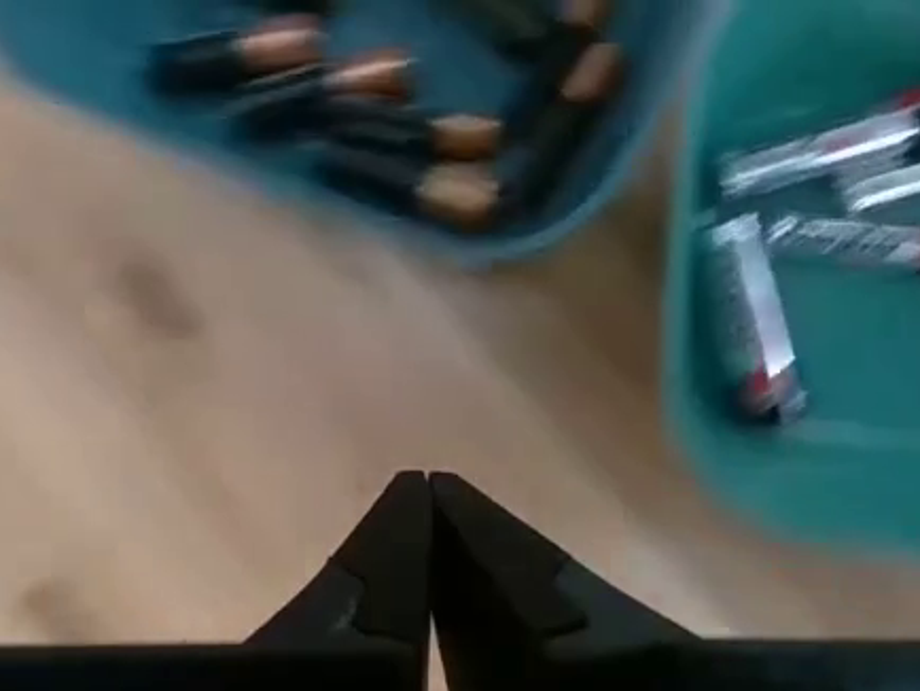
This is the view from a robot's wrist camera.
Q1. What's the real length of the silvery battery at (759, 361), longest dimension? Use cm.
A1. 5.1 centimeters

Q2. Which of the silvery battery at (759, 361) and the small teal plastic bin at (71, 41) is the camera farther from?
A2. the small teal plastic bin

